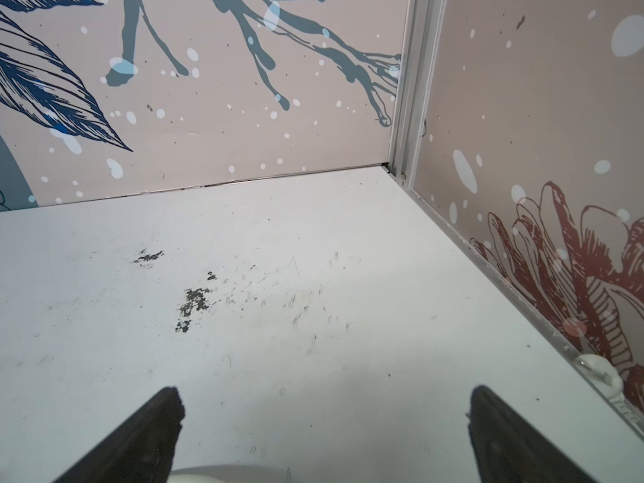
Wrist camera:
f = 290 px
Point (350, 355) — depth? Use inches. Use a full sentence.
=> The camera sees point (350, 355) at a depth of 9.0 in.
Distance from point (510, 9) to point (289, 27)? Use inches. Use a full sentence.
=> Point (510, 9) lies at a distance from point (289, 27) of about 10.3 in.
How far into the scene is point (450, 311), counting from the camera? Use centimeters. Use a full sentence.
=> Relative to the camera, point (450, 311) sits at a depth of 26.1 cm.
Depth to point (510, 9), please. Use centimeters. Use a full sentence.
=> In this image, the depth of point (510, 9) is roughly 27.8 cm.
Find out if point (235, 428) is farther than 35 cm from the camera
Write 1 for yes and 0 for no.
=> 0
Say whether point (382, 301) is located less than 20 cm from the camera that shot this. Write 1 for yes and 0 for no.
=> 0
